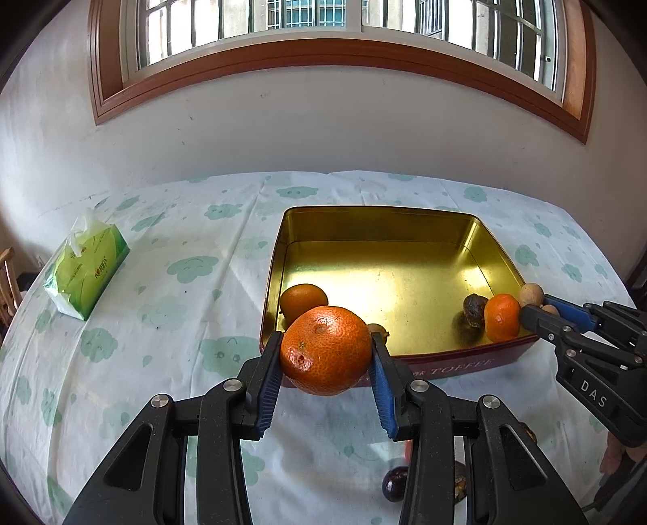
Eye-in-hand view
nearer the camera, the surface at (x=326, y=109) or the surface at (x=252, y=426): The surface at (x=252, y=426)
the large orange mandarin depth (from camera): 9.4 cm
